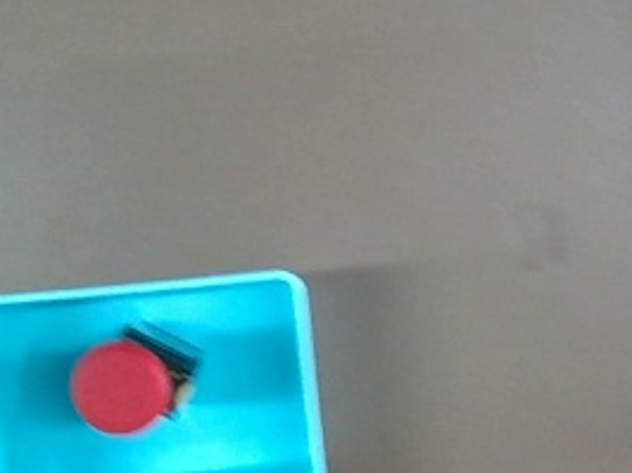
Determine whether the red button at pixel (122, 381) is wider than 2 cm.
yes
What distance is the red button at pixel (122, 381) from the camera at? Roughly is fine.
~35 cm
